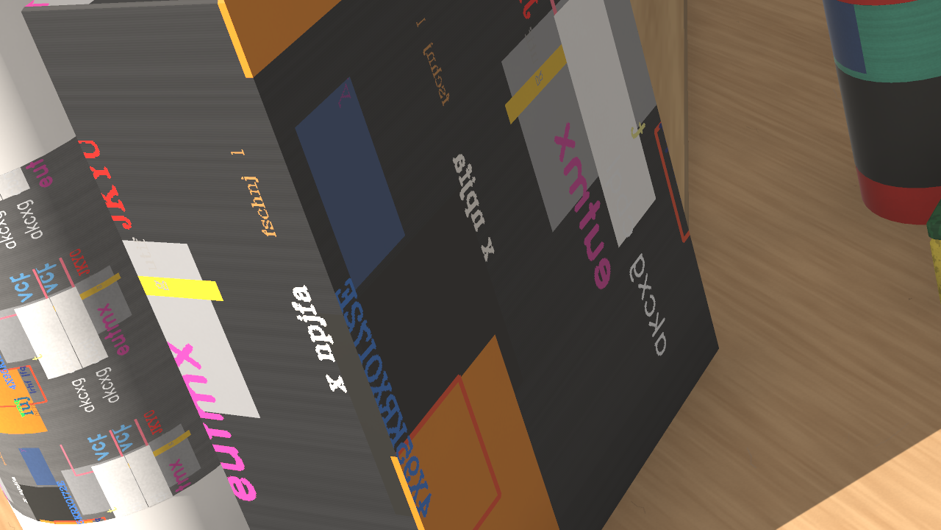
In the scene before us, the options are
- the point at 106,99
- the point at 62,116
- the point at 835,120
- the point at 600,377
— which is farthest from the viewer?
the point at 835,120

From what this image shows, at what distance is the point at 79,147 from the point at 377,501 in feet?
0.421

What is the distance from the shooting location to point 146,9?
394 millimetres

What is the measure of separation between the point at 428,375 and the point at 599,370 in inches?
3.47

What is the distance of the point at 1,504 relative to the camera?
0.636 m

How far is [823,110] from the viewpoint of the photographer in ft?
2.333

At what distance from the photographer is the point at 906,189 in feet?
2.025

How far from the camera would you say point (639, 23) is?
812mm

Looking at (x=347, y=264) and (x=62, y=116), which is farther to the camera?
(x=62, y=116)

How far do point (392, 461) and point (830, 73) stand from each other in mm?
359

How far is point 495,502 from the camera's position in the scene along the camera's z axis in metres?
0.481

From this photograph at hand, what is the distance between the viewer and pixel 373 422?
0.439 meters

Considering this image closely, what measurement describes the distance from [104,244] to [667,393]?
18.0 centimetres

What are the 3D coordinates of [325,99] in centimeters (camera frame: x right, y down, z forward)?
(-3.3, -3.8, 41.2)

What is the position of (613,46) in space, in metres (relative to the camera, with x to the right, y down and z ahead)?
(0.042, -0.063, 0.523)

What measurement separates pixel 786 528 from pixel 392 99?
6.91 inches

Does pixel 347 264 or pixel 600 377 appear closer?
pixel 347 264

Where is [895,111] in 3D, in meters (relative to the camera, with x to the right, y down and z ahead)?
(0.142, -0.051, 0.601)

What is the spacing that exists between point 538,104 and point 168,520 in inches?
6.71

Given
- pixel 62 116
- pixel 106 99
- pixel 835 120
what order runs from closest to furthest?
1. pixel 106 99
2. pixel 62 116
3. pixel 835 120

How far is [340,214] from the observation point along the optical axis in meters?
0.418

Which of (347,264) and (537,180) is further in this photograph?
(537,180)

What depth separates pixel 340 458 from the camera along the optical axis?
454mm
